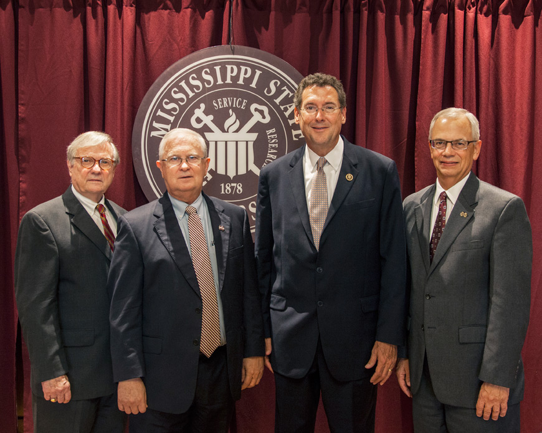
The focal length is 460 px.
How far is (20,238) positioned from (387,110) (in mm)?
2019

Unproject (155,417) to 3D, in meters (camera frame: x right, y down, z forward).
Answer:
(-0.45, 0.78, 1.76)

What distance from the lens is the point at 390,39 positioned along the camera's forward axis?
2662 millimetres

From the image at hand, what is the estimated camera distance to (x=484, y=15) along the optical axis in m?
2.63

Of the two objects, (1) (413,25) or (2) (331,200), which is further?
(1) (413,25)

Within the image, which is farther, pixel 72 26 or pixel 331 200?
pixel 72 26

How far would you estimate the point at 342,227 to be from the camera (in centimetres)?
184

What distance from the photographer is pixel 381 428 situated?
8.86ft

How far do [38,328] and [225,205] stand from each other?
2.91ft

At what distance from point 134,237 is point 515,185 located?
7.08 ft

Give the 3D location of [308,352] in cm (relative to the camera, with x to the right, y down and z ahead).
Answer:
(15, 55, 185)

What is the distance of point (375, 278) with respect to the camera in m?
1.88

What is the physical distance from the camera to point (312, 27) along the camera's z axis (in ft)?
8.66

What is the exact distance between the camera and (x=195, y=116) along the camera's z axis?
8.53ft

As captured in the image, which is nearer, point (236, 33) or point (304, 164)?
point (304, 164)

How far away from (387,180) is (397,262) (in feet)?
1.11

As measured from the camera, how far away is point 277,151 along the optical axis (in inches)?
104

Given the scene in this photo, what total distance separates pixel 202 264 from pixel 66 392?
0.73 m

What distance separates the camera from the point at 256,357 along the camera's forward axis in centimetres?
193

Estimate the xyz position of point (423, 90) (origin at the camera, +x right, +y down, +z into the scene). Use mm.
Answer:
(873, -721, 2621)

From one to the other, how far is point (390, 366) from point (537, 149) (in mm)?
1653
